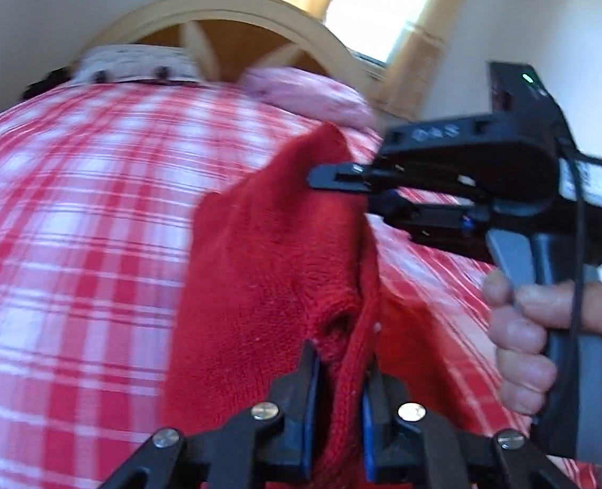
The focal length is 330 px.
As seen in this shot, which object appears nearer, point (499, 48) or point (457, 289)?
point (457, 289)

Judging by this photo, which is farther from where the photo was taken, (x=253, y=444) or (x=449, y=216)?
(x=449, y=216)

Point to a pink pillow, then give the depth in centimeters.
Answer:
(311, 92), 130.8 centimeters

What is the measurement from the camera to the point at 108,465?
140mm

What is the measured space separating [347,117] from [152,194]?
117.8cm

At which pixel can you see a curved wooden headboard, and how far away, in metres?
(221, 23), 1.397 metres

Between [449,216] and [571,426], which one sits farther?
[449,216]

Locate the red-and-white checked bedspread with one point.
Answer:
(46, 246)

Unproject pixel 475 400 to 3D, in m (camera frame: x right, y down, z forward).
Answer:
(0.168, 0.152, 0.255)

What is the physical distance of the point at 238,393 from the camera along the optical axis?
4.42 inches

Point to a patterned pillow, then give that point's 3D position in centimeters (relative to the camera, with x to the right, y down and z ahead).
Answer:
[131,63], at (-71.4, -74.5, 104.6)

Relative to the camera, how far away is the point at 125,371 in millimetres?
205

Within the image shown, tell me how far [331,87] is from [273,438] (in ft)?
5.208

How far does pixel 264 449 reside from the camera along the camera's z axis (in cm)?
6.7

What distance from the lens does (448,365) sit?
0.291m

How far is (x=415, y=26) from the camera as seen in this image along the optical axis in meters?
1.508

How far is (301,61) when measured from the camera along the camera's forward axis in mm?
1596

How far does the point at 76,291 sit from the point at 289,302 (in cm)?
24.2

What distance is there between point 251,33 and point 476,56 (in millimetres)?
1484

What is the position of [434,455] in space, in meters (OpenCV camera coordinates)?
(0.029, 0.047, 0.056)

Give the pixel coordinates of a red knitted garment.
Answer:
[263,288]

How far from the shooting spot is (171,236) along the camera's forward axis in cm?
36.2
